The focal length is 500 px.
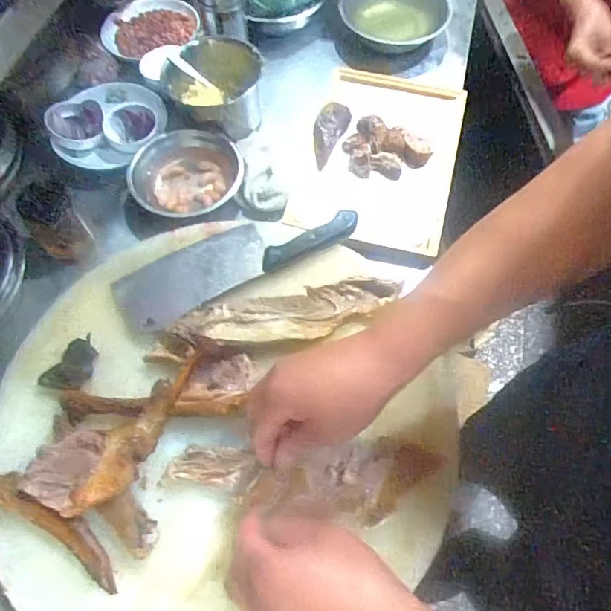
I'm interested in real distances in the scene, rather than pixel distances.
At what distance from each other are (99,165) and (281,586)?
2.252 ft

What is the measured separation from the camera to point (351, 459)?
46.3 cm

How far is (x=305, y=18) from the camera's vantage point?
87.5 cm

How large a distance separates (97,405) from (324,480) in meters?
0.24

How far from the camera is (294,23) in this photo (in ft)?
2.87

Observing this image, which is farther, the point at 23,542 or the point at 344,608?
the point at 23,542

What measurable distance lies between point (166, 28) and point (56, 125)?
32.7 cm

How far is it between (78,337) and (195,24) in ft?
2.16

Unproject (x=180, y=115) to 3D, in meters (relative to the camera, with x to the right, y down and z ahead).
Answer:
(-0.188, -0.285, 0.746)

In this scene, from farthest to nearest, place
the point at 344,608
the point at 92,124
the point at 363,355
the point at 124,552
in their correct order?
the point at 92,124 > the point at 124,552 > the point at 363,355 > the point at 344,608

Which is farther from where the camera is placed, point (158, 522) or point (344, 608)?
point (158, 522)

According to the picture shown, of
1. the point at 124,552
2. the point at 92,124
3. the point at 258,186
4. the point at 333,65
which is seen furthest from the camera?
the point at 333,65

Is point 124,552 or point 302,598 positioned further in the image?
point 124,552

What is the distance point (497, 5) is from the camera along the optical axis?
36.64 inches

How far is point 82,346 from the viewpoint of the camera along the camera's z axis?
1.714ft

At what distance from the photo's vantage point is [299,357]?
42.0cm

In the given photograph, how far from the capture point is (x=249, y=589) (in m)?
0.36

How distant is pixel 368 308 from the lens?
529 mm

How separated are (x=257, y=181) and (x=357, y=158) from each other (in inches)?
5.89

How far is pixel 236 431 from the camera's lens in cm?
49.1

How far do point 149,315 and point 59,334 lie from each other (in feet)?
0.33

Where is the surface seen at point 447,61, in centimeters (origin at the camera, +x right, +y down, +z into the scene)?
(25.6, -44.0, 89.5)

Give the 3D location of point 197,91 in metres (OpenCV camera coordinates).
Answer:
(-0.174, -0.344, 0.799)
